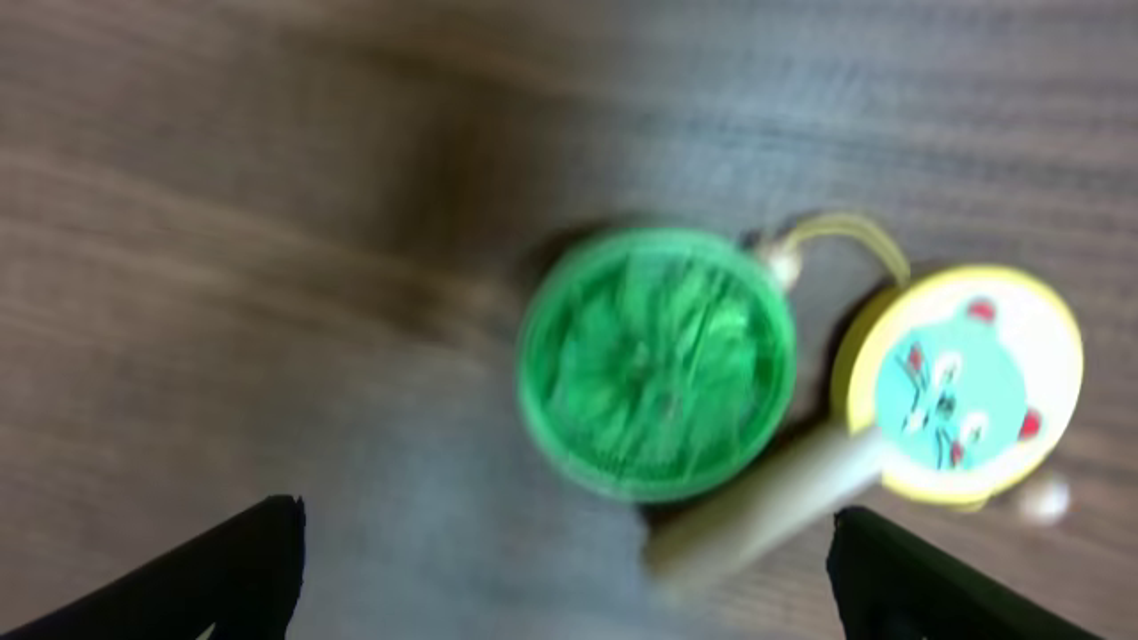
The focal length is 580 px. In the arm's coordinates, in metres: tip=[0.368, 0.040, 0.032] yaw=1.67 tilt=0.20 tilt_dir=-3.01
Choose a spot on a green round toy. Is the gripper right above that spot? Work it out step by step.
Green round toy: pixel (658, 356)
Going straight down, the gripper lands at: (567, 475)
Error right in the picture ≈ 0.017 m
Error up in the picture ≈ 0.024 m
Picture right, in the arm's axes = (cos(yaw), sin(yaw)) = (cos(1.67), sin(1.67)) = (-0.099, 0.995)
Picture up, in the arm's axes = (-sin(yaw), cos(yaw)) = (-0.995, -0.099)
Move = error right * picture right + error up * picture up = 0.017 * (-0.099, 0.995) + 0.024 * (-0.995, -0.099) = (-0.026, 0.015) m
Goal = tip + move = (0.368, 0.040) + (-0.026, 0.015) = (0.342, 0.055) m
Distance to move = sqrt((-0.026)^2 + 0.015^2) = 0.030 m
Lined up (within 0.02 m)? 0.030 >= 0.02, so no
